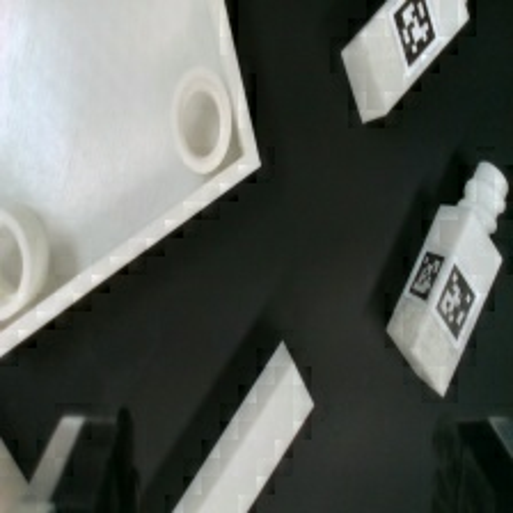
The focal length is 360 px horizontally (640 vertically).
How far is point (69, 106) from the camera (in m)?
0.21
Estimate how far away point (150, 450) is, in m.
0.23
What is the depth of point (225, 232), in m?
0.23
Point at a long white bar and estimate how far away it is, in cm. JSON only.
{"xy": [273, 413], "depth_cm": 21.5}
